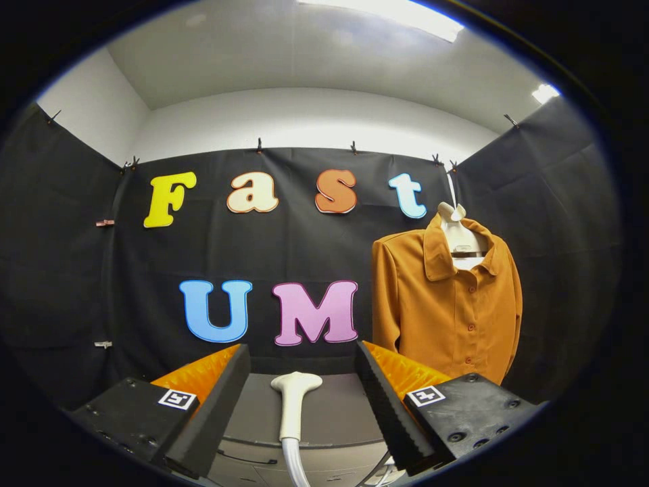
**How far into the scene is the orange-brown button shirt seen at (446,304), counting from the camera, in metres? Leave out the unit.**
0.401

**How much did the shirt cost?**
I can't tell the shirt's price from the photo.

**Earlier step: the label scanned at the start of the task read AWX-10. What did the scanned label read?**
AWX-10

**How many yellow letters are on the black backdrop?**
There is one yellow letter on the backdrop.

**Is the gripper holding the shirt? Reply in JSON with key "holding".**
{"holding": false}

